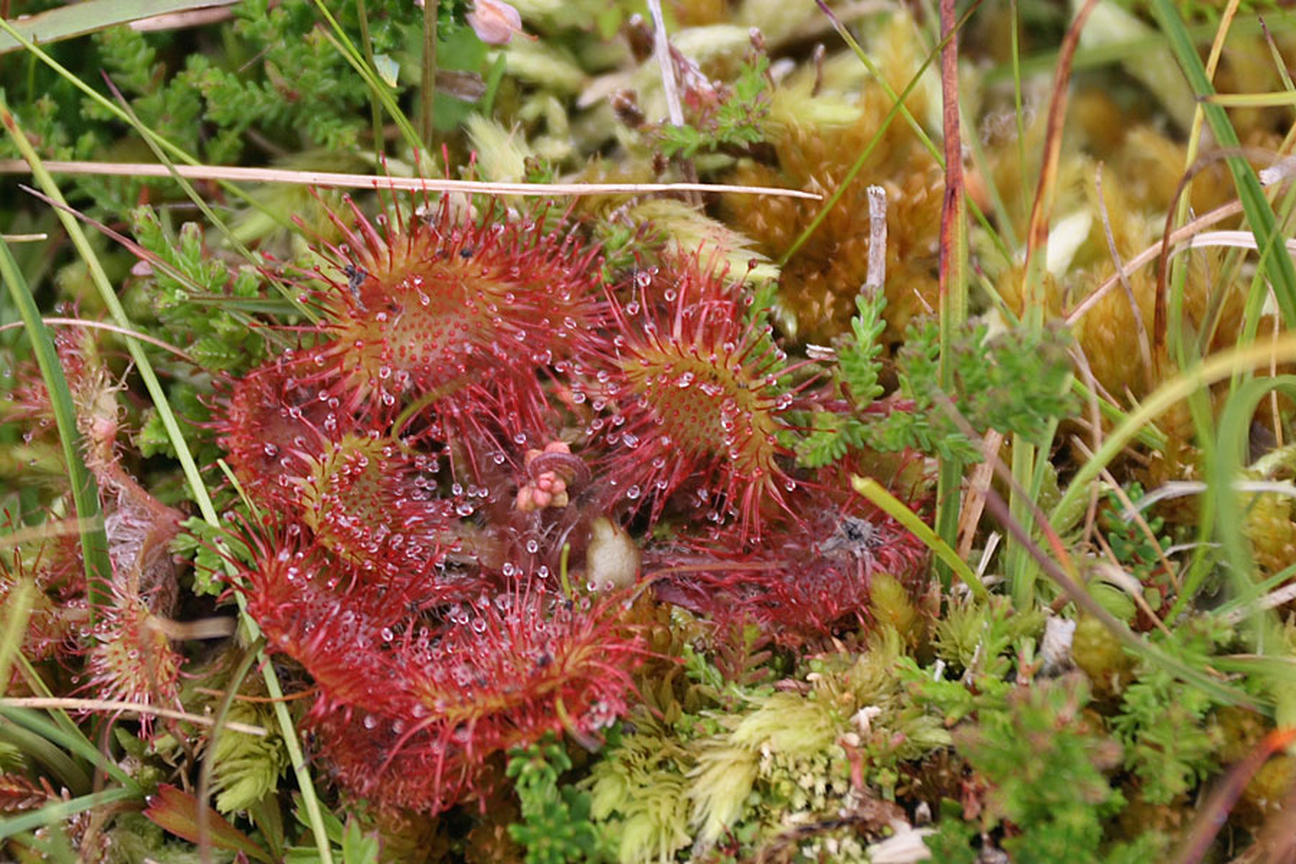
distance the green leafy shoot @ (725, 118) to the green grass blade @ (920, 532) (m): 0.033
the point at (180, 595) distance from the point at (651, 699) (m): 0.033
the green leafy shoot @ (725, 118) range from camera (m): 0.092
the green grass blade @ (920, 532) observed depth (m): 0.075
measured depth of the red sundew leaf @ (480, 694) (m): 0.075
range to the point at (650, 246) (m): 0.090
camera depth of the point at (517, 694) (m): 0.075
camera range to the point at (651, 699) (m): 0.080
